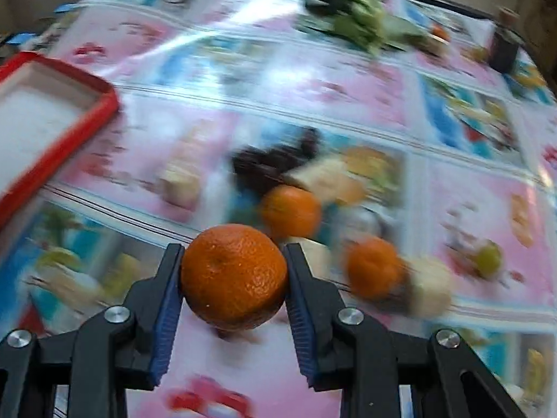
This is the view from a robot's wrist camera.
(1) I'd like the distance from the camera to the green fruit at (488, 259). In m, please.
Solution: 0.17 m
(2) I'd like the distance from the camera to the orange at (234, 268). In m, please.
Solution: 0.09 m
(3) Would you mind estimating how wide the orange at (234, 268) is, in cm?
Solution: 3 cm
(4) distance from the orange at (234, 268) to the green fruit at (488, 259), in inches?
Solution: 8 in
